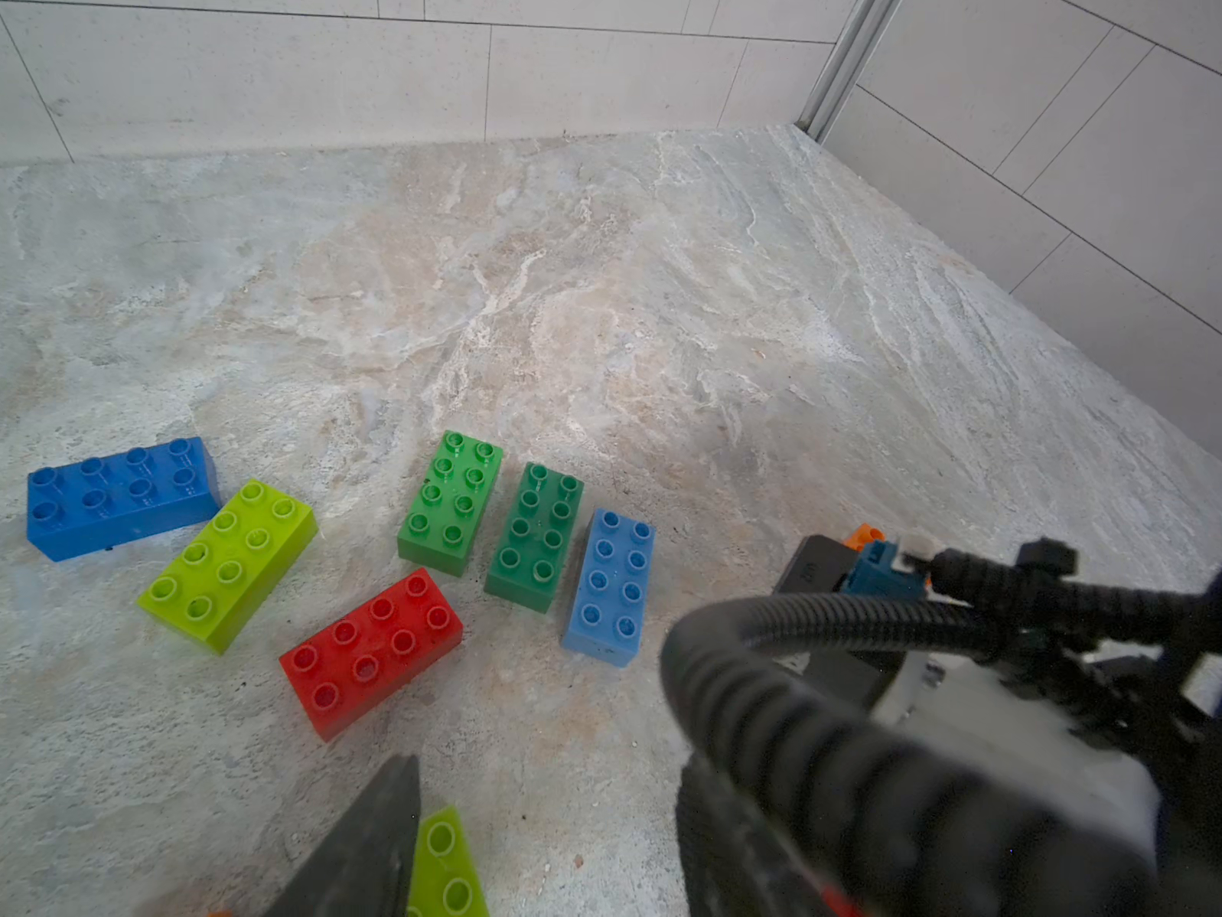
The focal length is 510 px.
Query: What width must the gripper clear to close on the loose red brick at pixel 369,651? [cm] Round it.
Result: approximately 3 cm
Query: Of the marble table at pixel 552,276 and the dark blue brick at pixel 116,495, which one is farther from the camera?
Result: the marble table
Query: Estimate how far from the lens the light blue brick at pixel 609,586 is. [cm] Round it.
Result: approximately 23 cm
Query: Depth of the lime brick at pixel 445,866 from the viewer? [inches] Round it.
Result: approximately 6 in
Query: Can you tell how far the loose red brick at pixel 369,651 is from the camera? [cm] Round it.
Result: approximately 20 cm
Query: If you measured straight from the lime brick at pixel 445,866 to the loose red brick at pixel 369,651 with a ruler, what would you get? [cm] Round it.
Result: approximately 7 cm
